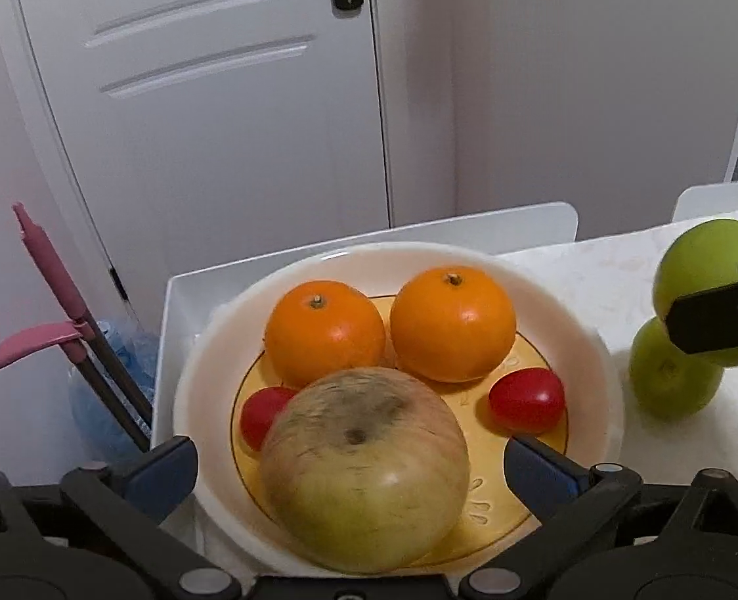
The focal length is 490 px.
Q: How far does point (641, 109) lie from the point of view of this shot? Reply in plain English.
A: 21.7 inches from the camera.
Q: What's the depth to point (221, 390)? Reply in plain English.
A: Roughly 9.1 inches from the viewpoint.
Q: What's the z-distance of point (136, 99) from the camera? Reply in plain English.
A: 37.4 inches or so.
Q: Is it the case that point (406, 297) lies farther from the camera than point (135, 286)? Answer yes or no.
A: No
Q: So how much further back is point (423, 85) than point (588, 282), then? Reply in plain English.
A: Around 31.5 inches, I think.
